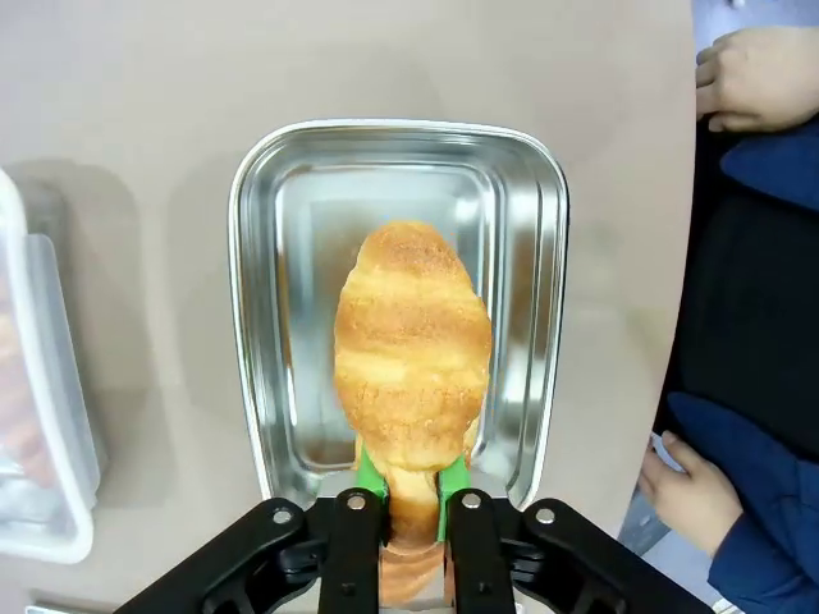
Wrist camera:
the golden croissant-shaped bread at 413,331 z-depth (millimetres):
111
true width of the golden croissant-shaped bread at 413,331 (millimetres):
39
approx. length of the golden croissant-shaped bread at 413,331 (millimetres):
87
